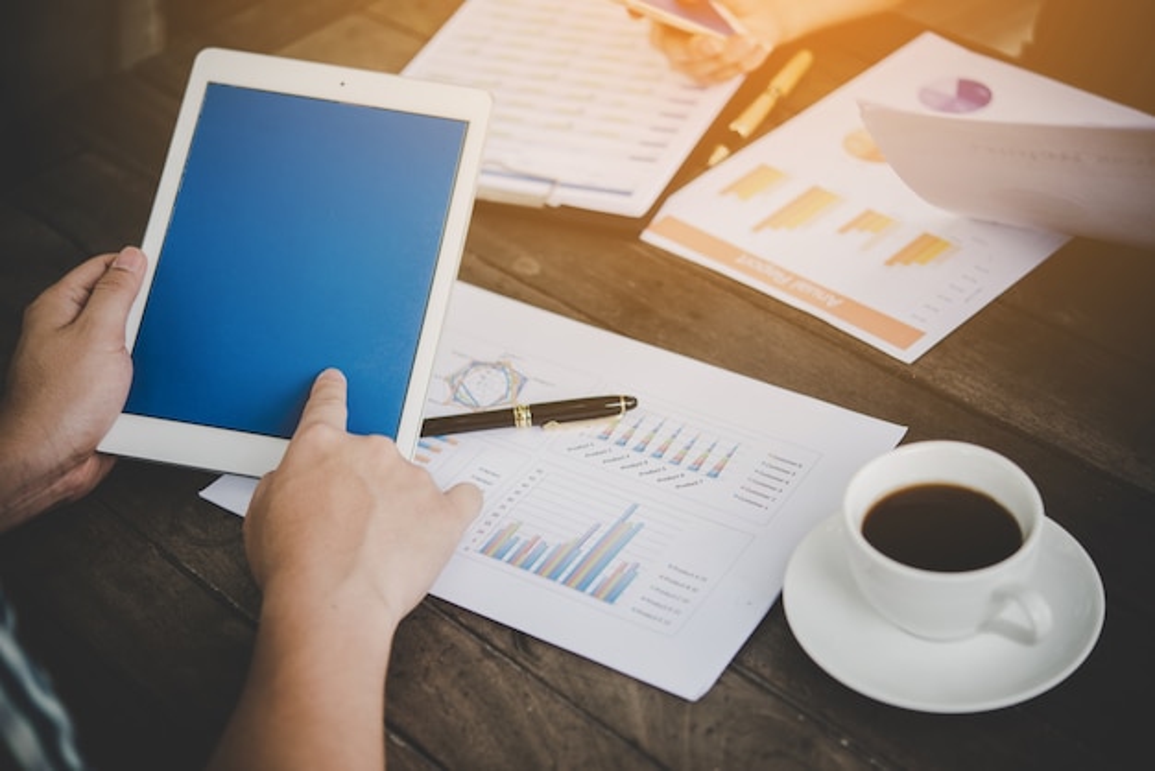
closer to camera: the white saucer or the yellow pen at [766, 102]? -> the white saucer
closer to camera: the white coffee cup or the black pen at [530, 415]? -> the white coffee cup
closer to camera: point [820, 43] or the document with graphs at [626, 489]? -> the document with graphs at [626, 489]
